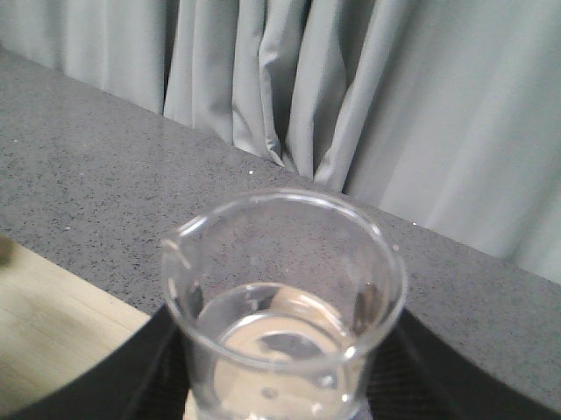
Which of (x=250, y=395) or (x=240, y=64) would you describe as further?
(x=240, y=64)

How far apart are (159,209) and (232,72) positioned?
232mm

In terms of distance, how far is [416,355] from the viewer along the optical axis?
8.1 cm

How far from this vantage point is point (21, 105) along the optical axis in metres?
0.551

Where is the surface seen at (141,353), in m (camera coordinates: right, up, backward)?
(-0.026, -0.029, -0.080)

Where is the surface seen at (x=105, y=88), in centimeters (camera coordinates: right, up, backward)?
(-27.0, 17.0, -65.6)

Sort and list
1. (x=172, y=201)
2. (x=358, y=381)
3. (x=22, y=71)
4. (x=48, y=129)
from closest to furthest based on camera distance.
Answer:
(x=358, y=381)
(x=172, y=201)
(x=48, y=129)
(x=22, y=71)

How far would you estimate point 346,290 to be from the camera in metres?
0.119

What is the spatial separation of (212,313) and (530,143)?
443mm

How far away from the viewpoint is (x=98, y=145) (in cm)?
51.6

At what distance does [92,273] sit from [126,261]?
1.15 inches

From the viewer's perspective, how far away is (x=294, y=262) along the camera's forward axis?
12.5cm

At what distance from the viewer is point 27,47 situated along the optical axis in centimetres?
67.8

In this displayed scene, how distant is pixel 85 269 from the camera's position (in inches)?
13.68

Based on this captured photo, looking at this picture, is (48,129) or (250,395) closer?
(250,395)

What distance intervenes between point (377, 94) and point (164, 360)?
0.478m

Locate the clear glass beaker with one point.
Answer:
[286, 297]

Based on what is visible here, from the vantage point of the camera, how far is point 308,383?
3.50 inches
